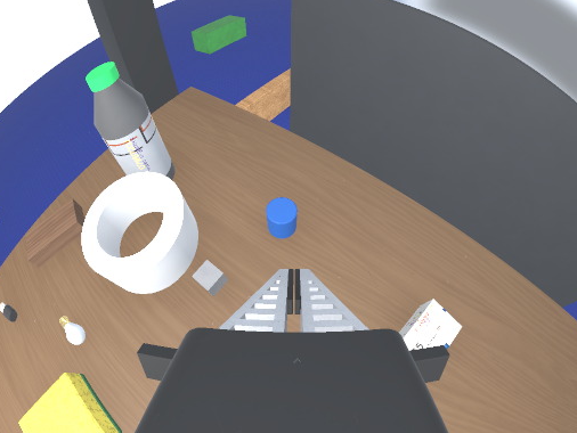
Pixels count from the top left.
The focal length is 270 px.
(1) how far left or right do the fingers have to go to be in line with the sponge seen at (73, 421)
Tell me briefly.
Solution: I'd say 0.194 m left.
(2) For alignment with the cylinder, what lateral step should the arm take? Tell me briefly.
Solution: It comes to 0.011 m left.
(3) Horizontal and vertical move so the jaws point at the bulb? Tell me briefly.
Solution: 0.215 m left and 0.096 m down, then it's aligned.
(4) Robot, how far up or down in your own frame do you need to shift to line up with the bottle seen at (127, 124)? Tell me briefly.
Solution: That's 0.091 m up, gripper frame.
